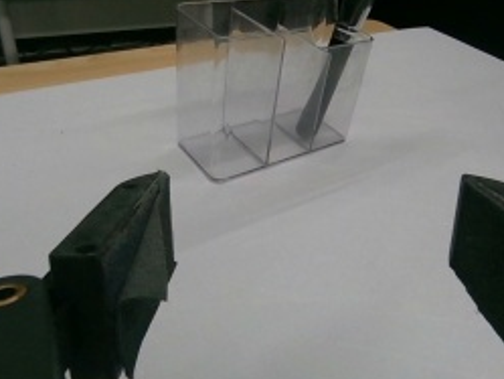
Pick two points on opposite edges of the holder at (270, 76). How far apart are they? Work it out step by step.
Real span ≈ 13.1 cm
Opposite edges: (179, 90), (359, 85)
Span in the image = √((359 - 179)² + (90 - 85)²) = 180 px
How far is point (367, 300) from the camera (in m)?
0.237
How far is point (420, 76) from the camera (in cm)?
49.9
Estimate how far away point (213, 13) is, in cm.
28.5
